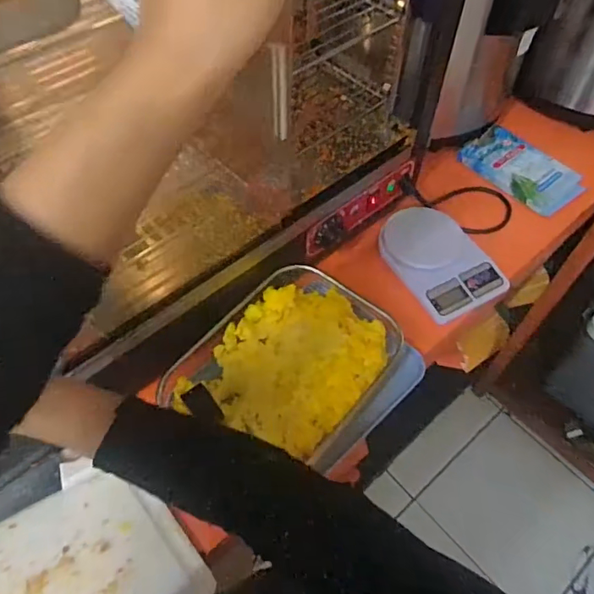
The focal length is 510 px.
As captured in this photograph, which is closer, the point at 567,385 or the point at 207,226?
the point at 207,226

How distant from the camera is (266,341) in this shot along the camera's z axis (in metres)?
0.694

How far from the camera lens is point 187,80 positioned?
205 millimetres

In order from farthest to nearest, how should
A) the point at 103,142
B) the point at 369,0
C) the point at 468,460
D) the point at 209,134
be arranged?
the point at 468,460 > the point at 209,134 > the point at 369,0 > the point at 103,142

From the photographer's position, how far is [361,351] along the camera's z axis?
65.5 centimetres

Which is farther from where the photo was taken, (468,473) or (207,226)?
(468,473)

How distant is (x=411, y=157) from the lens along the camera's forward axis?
0.801 m

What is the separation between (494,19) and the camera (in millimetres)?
781

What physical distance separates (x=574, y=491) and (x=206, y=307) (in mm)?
1249

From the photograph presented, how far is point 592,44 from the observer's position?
0.938 metres

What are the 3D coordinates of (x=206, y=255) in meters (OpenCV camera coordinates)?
(-0.121, -0.056, 0.685)

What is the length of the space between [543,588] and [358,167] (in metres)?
1.393

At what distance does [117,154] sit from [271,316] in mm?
502

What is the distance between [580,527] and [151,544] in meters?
1.295

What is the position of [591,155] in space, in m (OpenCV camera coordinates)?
(0.591, -0.284, 1.028)

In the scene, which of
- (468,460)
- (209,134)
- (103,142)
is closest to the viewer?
(103,142)

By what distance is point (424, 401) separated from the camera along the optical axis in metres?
1.572

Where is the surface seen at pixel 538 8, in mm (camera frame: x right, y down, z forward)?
(359, -430, 763)

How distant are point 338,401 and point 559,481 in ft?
3.673

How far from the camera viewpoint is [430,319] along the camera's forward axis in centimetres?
74.1

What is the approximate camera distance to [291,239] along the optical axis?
714mm

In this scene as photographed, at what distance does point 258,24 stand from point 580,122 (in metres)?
1.025

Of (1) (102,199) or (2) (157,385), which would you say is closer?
(1) (102,199)
